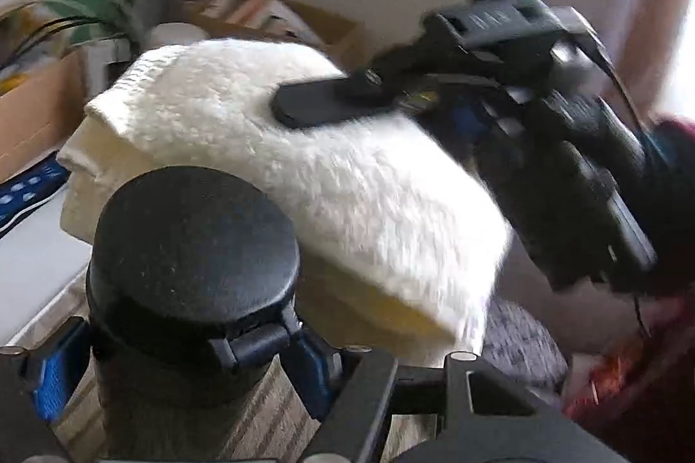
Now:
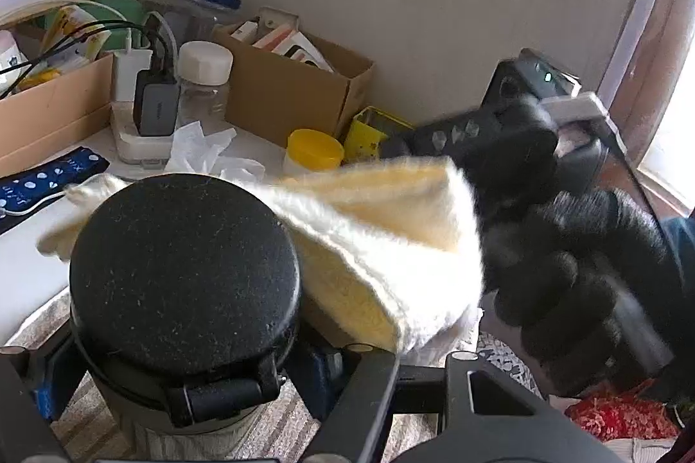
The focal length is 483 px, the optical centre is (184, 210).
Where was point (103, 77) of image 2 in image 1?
[72, 74]
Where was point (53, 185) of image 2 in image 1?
[29, 197]
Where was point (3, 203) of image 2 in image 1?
out of view
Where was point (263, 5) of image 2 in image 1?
out of view
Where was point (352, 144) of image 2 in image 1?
hidden
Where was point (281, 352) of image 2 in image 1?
on the gripper
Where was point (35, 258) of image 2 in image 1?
[13, 277]
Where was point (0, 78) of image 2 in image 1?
out of view
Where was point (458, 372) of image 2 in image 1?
on the gripper
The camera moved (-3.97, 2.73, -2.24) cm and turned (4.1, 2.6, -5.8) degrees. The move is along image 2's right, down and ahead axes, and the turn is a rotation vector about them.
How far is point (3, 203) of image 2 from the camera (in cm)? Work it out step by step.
In image 1: out of view, so can't triangulate
Depth by eye ≈ 42.9 cm
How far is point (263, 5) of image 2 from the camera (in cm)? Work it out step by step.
In image 1: out of view, so can't triangulate
Depth by eye ≈ 65.9 cm
